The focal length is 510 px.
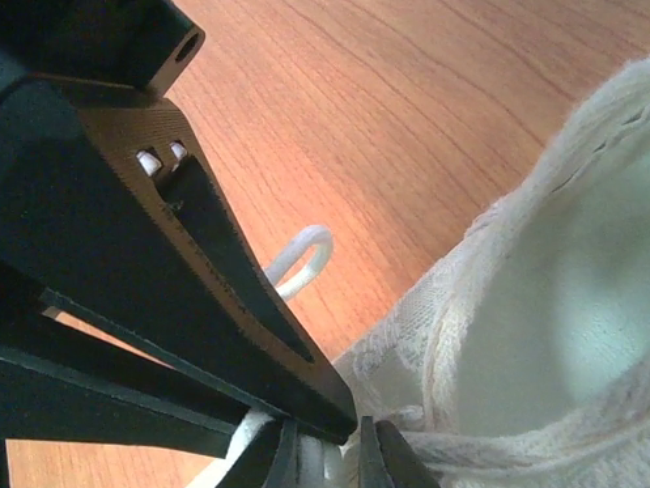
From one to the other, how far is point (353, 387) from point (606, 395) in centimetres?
5.1

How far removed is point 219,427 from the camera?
89mm

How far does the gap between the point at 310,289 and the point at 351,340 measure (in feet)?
0.10

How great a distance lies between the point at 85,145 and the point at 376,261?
136mm

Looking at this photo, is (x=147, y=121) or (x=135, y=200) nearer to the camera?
(x=135, y=200)

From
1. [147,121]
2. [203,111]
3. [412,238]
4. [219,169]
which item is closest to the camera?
[147,121]

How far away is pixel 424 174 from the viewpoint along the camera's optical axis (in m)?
0.19

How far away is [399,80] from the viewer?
211 millimetres

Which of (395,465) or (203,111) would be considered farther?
(203,111)

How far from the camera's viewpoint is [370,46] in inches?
8.93

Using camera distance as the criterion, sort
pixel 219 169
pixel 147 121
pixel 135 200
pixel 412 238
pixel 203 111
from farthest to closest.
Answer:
pixel 203 111
pixel 219 169
pixel 412 238
pixel 147 121
pixel 135 200

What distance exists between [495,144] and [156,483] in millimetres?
193

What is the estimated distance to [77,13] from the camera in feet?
0.24

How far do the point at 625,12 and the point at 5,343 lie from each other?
0.19 meters

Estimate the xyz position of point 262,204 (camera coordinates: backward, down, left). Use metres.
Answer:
(-0.234, -0.018, 0.028)

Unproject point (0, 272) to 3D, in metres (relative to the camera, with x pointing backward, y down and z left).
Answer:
(-0.083, 0.005, 0.054)

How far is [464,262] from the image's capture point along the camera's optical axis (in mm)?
97

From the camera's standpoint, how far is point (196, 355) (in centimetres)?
7.8

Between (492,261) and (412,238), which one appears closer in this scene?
(492,261)

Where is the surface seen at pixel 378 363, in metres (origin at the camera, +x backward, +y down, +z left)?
(-0.106, 0.025, -0.011)

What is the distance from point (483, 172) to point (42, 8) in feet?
0.46

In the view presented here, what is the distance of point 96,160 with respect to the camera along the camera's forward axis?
0.06m

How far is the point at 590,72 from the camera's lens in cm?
16.5
